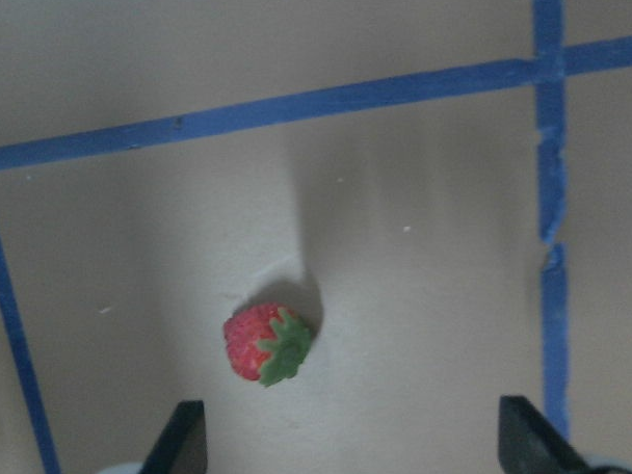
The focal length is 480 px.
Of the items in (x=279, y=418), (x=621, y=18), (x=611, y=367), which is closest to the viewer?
(x=621, y=18)

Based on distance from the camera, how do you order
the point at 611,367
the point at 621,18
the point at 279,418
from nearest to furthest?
the point at 621,18
the point at 611,367
the point at 279,418

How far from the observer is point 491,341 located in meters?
0.19

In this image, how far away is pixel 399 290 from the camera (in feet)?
0.63

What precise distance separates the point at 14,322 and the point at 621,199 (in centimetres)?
26.1

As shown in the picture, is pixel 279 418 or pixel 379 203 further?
pixel 279 418

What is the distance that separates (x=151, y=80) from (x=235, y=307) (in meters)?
0.10

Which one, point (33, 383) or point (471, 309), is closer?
point (471, 309)

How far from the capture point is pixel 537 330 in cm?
18.6

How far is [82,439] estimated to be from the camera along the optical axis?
0.761 feet

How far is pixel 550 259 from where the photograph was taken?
18.0 centimetres

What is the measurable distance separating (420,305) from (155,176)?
0.12m

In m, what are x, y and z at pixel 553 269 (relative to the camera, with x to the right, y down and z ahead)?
(0.089, 0.012, 0.181)

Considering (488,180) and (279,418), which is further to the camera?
(279,418)

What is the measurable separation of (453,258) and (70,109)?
166 millimetres

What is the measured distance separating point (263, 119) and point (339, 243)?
0.186 feet

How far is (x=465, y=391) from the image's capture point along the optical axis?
19.6 centimetres

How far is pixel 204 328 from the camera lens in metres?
0.21

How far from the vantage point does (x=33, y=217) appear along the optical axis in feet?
0.69

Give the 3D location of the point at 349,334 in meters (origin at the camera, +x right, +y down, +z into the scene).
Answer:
(0.014, 0.040, 0.199)

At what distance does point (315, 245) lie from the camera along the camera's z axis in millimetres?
193

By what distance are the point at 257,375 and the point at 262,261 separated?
46 mm

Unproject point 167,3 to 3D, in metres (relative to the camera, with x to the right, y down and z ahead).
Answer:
(-0.056, -0.089, 0.183)
